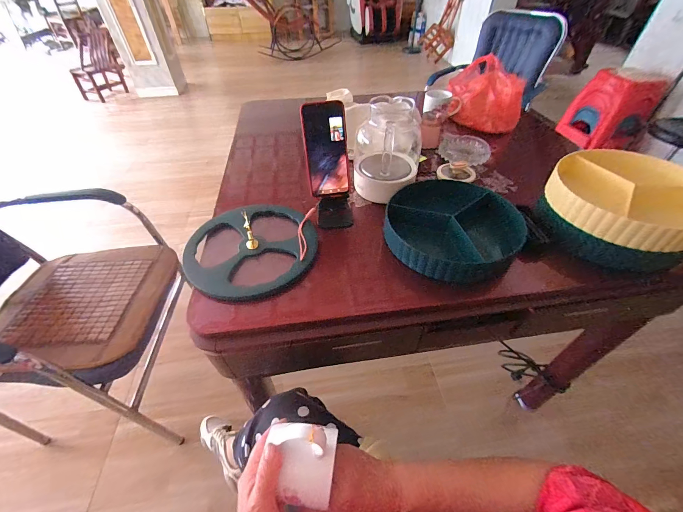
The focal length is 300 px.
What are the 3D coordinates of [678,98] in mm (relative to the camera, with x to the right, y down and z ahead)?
(1903, -890, 1671)

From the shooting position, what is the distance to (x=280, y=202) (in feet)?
2.004

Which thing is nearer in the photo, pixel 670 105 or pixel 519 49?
pixel 519 49

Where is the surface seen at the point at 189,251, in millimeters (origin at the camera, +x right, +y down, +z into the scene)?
(-275, -8, 538)

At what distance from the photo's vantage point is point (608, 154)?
0.622 meters

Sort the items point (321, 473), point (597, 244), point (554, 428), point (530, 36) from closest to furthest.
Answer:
point (321, 473) < point (597, 244) < point (554, 428) < point (530, 36)

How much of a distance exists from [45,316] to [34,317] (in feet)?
0.085

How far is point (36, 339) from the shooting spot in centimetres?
73.6

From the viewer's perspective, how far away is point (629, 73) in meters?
1.790

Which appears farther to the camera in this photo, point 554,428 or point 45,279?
point 554,428

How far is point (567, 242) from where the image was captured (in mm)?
549

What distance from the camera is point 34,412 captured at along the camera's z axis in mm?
1032

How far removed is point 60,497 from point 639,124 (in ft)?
10.204

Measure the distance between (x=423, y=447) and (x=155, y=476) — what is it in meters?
0.899

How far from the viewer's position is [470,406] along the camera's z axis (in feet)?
3.540

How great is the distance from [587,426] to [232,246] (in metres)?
1.249

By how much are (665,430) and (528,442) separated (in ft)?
1.235

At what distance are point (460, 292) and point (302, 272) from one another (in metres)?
0.272

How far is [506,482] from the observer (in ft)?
1.112

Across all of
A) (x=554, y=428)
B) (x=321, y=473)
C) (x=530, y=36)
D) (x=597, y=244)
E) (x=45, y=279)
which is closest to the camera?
(x=321, y=473)

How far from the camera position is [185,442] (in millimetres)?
1010

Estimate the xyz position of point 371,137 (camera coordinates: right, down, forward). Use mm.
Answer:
(58, -232, 581)

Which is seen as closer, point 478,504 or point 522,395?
point 478,504
